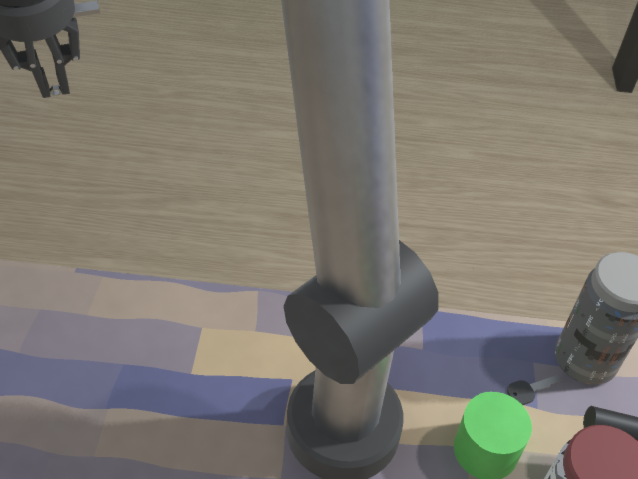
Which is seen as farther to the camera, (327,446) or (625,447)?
(327,446)

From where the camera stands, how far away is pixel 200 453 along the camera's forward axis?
724mm

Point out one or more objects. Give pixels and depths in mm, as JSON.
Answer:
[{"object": "cylinder", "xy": [491, 435], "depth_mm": 694}]

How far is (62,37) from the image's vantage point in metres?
2.099

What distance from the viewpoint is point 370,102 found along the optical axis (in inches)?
18.44

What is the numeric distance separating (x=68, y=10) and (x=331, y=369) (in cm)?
39.0

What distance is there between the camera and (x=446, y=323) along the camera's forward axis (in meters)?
0.826

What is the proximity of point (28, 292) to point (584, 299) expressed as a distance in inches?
20.38

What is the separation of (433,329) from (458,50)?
1464 millimetres

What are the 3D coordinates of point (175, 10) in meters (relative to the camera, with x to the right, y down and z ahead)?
(-0.369, -0.591, 2.198)

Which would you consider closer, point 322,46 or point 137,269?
point 322,46

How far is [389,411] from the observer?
2.362 feet

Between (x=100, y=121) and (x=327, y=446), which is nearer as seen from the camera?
(x=327, y=446)

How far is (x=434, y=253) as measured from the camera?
1.703 m

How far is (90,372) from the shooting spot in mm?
770

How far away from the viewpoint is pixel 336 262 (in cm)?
54.3

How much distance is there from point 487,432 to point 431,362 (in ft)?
0.372

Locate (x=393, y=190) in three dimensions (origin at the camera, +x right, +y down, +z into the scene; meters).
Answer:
(0.046, -0.030, 0.524)
